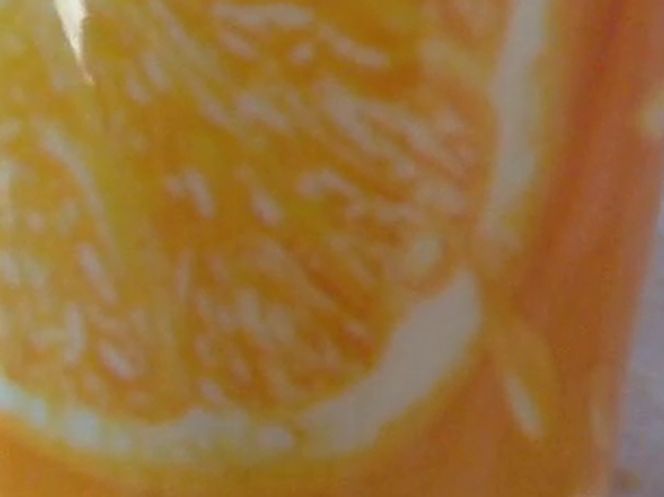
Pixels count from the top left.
How far from the camera would you say the spot at (651,272) is? (Unit: centimetres)
18.5
Please tell me the depth of the spot at (257,443) as seen from the camera. (Unit: centimetres)
5.1
what's the real distance the spot at (257,443) to the spot at (651,272)
(Unit: centimetres)
15.1
Okay, the spot at (7,156) versus the spot at (619,388): which one's closer to the camera?
spot at (7,156)
